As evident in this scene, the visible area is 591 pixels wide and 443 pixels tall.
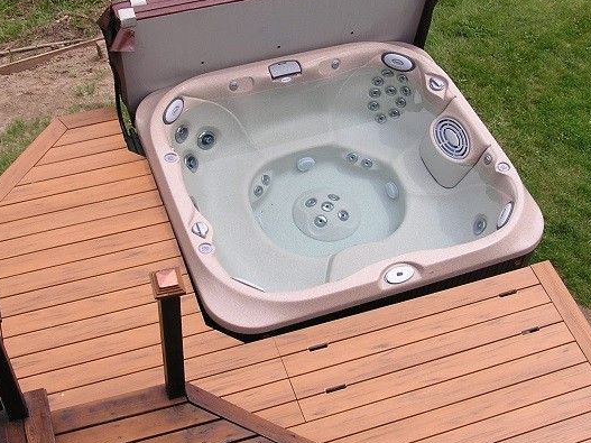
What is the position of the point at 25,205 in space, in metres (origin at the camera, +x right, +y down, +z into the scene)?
(-1.50, -0.09, 3.96)

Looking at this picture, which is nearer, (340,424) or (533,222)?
(340,424)

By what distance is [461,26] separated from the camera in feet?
18.9

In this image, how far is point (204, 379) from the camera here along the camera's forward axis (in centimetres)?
329

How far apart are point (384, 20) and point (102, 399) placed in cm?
301

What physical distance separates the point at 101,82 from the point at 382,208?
88.8 inches

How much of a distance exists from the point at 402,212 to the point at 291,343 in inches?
58.6

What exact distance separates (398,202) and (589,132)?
1.52 m

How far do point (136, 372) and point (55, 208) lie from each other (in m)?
1.18

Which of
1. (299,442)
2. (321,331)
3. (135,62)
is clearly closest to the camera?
(299,442)

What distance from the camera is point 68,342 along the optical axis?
134 inches

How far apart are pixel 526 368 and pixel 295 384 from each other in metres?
1.11

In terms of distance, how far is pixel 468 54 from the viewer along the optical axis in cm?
558

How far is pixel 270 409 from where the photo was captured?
321cm

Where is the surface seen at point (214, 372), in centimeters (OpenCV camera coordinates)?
(-37, 70, 331)

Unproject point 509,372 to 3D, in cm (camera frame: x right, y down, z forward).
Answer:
(101, 72, 343)

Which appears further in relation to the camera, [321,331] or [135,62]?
[135,62]

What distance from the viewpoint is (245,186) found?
457cm

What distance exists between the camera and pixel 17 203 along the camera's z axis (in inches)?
156

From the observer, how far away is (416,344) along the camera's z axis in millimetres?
3482

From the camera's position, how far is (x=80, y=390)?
10.6 feet

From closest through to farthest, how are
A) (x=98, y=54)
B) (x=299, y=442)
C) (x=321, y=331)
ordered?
(x=299, y=442)
(x=321, y=331)
(x=98, y=54)

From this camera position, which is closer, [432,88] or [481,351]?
[481,351]
